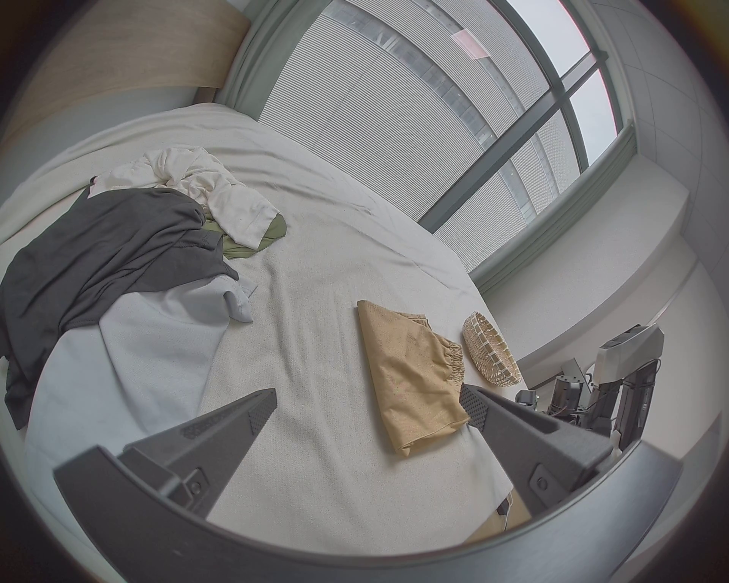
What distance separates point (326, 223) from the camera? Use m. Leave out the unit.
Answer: 0.491
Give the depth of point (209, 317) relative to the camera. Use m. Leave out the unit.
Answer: 0.187
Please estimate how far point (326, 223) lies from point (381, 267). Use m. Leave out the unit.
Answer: 0.186
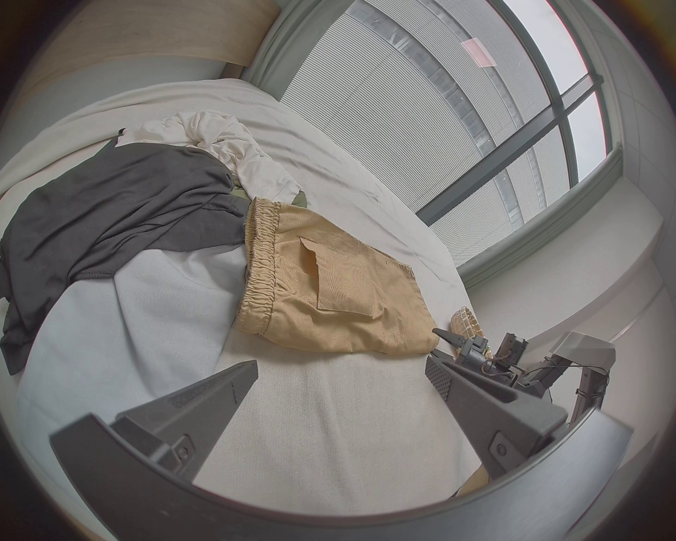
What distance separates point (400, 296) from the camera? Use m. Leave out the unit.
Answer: 0.430
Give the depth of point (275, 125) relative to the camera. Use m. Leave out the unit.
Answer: 0.503
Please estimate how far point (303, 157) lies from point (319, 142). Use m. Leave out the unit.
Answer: 0.316
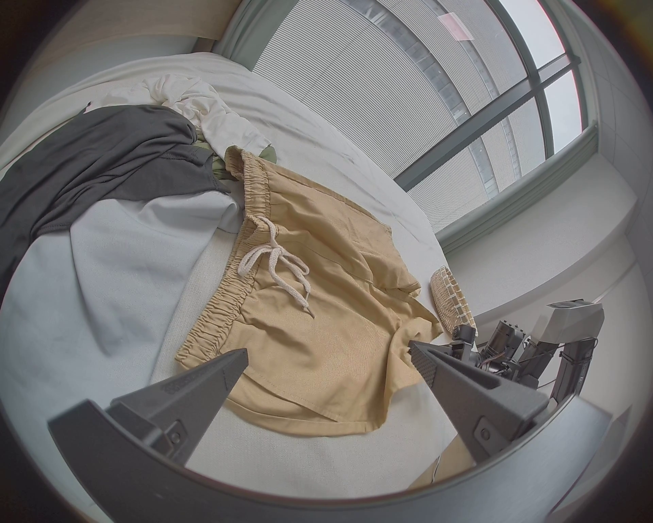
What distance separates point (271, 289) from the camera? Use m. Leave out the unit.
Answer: 0.186
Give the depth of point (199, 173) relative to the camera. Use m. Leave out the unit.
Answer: 0.164
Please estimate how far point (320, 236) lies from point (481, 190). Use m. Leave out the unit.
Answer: 1.922
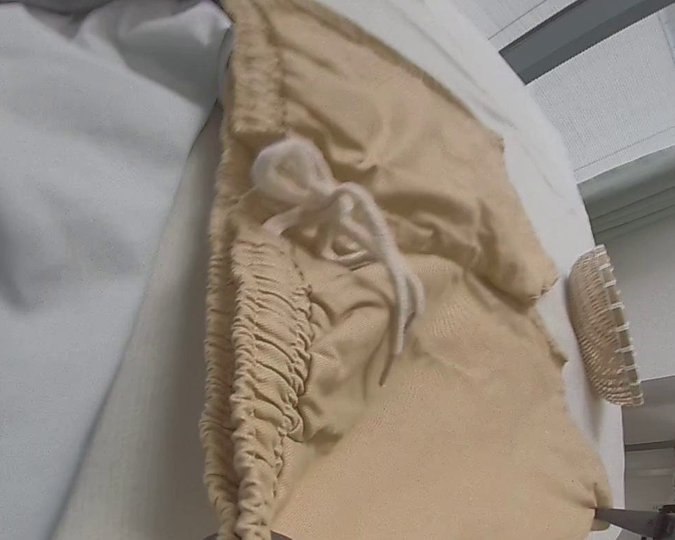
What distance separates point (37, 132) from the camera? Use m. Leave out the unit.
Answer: 0.099
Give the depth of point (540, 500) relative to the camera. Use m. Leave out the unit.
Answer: 0.311
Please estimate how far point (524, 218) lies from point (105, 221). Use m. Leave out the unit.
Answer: 0.492
